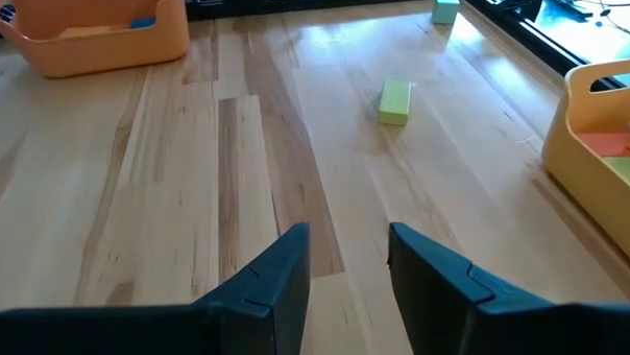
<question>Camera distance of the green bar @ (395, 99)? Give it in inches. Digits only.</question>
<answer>13.8</answer>
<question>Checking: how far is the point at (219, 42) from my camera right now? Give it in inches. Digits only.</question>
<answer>18.5</answer>
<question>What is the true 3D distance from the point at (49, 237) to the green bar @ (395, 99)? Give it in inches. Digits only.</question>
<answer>12.8</answer>
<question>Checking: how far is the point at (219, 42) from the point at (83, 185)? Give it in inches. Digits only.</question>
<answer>10.6</answer>
